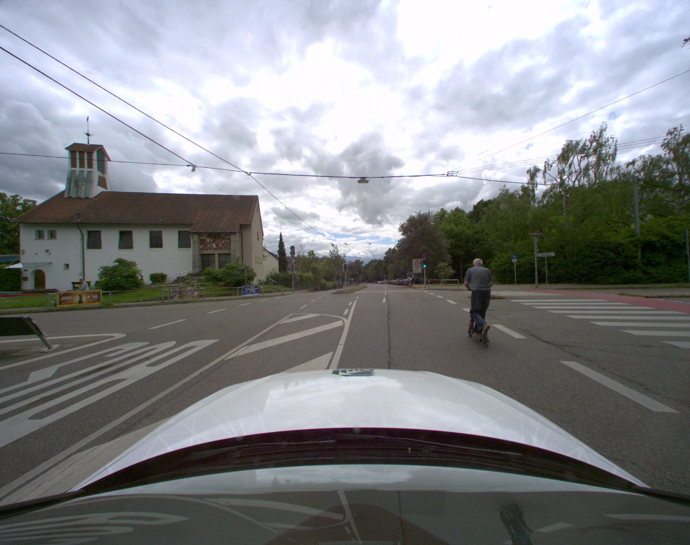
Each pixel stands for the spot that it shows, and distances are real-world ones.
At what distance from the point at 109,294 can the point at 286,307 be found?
53.9 ft

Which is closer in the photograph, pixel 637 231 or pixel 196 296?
pixel 196 296

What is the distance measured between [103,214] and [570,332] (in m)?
45.1

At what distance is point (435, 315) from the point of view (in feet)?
28.9

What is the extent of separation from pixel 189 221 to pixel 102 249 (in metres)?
10.4

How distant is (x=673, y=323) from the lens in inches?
278

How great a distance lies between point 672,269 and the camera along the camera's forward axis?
21109 mm

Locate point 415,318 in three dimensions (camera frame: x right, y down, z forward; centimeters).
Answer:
(212, 151, 828)

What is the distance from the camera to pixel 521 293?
1659cm

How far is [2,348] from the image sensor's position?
20.7 ft

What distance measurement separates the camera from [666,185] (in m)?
25.4

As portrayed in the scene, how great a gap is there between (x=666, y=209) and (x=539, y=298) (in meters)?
26.9

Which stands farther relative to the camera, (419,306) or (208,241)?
(208,241)

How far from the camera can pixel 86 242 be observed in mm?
30982

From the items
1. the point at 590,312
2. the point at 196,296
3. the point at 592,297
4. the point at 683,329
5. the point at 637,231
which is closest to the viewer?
the point at 683,329

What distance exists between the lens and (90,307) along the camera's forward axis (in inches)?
598

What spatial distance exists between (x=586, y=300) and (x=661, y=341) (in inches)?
288

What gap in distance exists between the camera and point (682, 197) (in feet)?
84.6

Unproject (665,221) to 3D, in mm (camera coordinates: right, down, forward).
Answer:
(28700, -4489, 23484)

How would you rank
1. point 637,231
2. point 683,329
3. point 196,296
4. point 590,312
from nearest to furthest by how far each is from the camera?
point 683,329, point 590,312, point 196,296, point 637,231

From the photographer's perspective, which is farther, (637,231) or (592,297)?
(637,231)

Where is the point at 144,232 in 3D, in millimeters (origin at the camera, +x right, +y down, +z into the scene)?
(-25623, -4697, 32175)

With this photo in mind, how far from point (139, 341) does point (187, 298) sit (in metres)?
13.4
